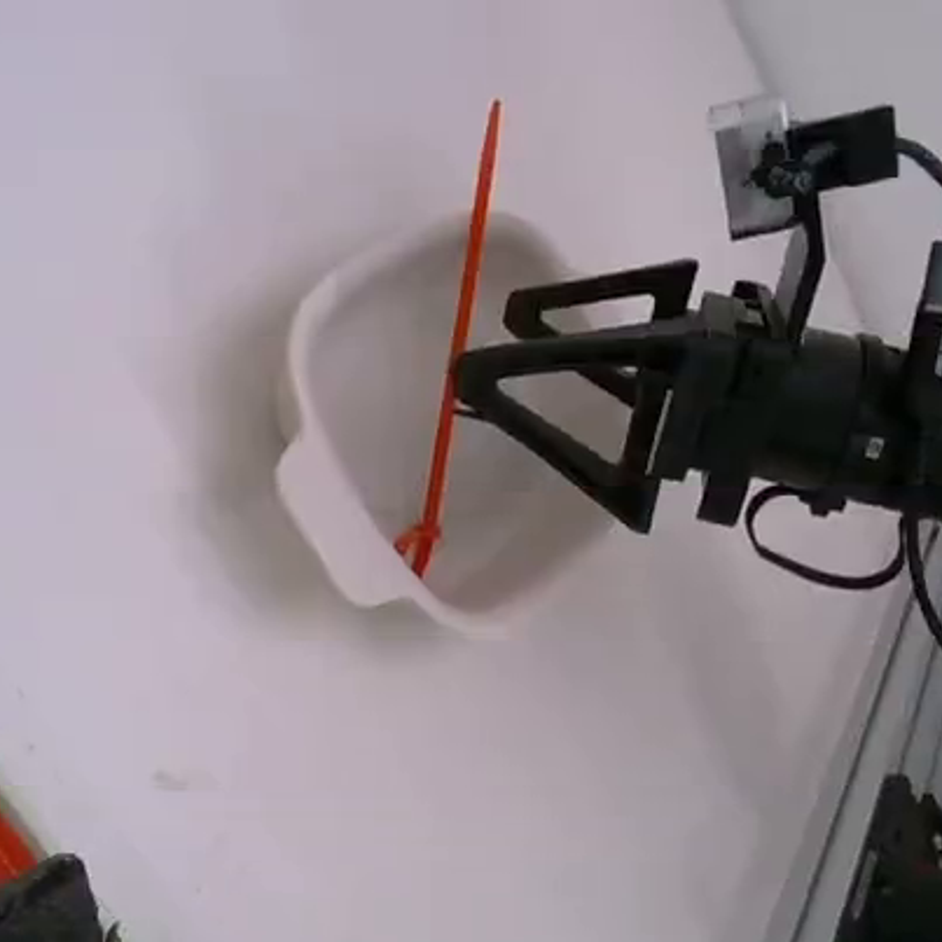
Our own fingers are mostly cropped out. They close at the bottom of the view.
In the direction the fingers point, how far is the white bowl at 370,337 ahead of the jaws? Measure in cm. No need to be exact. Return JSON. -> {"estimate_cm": 31}
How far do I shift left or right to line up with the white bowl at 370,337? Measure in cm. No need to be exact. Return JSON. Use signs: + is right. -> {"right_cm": -7}
